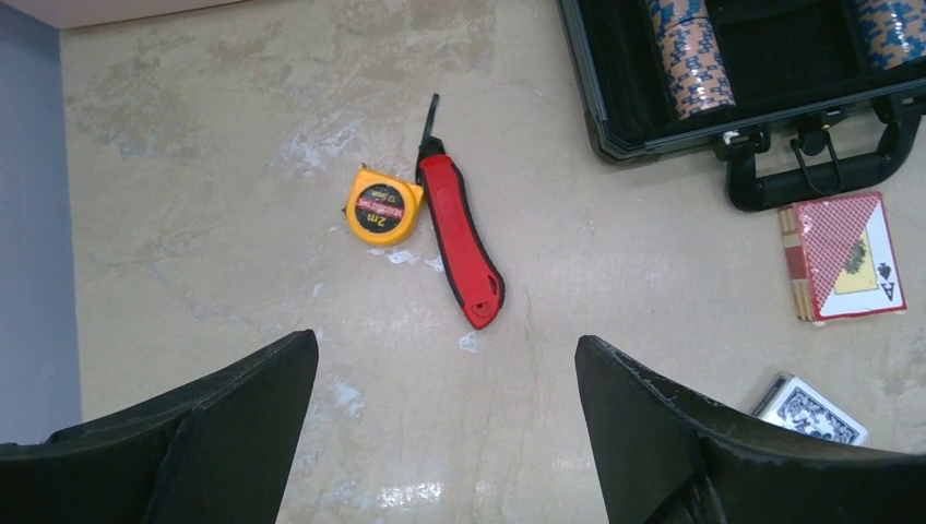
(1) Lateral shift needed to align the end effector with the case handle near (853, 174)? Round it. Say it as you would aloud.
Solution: twelve inches right
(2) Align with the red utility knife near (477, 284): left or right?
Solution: right
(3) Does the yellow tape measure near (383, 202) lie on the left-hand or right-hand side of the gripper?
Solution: left
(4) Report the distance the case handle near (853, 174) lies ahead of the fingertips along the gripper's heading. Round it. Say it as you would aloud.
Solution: eight inches
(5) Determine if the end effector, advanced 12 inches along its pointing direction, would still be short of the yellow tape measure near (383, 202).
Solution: no
